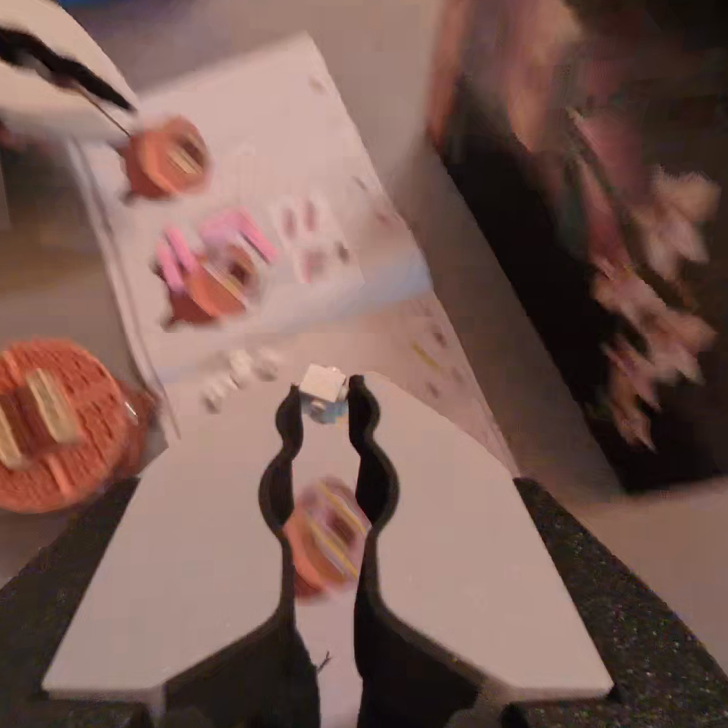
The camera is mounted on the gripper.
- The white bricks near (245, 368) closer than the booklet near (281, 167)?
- Yes
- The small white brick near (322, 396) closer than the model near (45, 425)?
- Yes
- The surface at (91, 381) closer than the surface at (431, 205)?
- Yes
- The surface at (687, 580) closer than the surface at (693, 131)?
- No
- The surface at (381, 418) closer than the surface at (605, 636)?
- No
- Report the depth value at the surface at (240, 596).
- 69 mm
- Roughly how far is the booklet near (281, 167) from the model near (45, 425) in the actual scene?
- 215 mm
